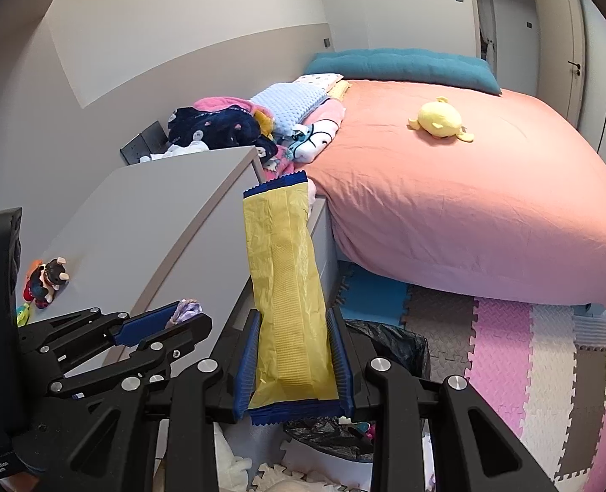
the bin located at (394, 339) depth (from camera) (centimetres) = 63.9
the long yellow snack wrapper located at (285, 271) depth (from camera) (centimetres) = 11.9
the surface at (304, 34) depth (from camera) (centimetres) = 148.3
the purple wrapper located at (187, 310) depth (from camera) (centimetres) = 15.4
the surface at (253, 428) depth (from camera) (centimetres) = 71.7
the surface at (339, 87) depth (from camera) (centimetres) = 128.1
